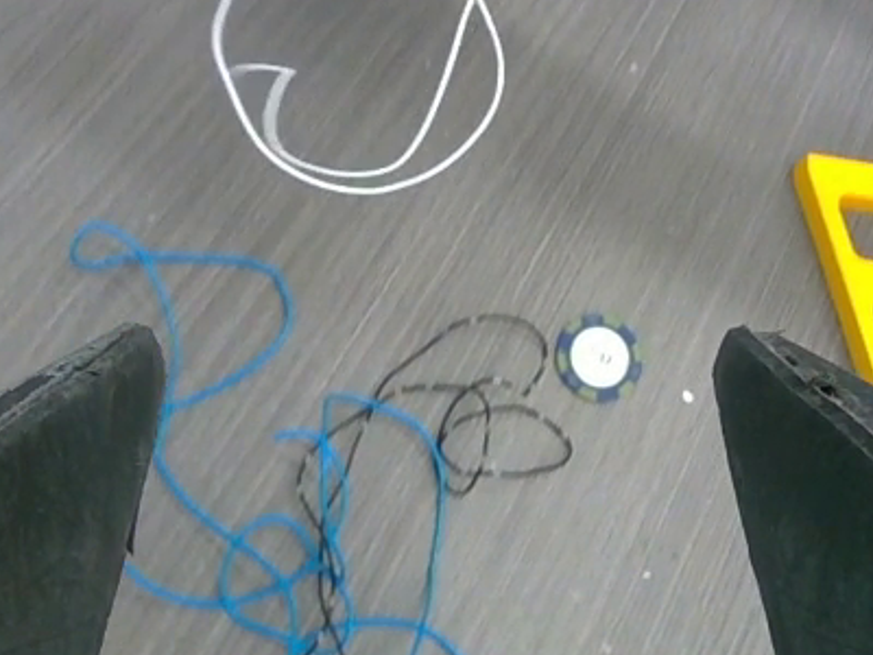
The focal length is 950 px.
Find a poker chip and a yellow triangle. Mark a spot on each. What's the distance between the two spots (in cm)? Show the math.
Poker chip: pixel (596, 343), depth: about 43.0 cm
Yellow triangle: pixel (847, 186), depth: about 47.1 cm
Gap across the image: about 15.1 cm
Depth gap = 47.1 - 43.0 = 4.1 cm
Total distance = sqrt(gap across the image^2 + depth gap^2) = sqrt(15.1^2 + 4.1^2) = 15.6 cm
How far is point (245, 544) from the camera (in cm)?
37.5
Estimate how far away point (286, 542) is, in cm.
37.8
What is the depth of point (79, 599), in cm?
11.3
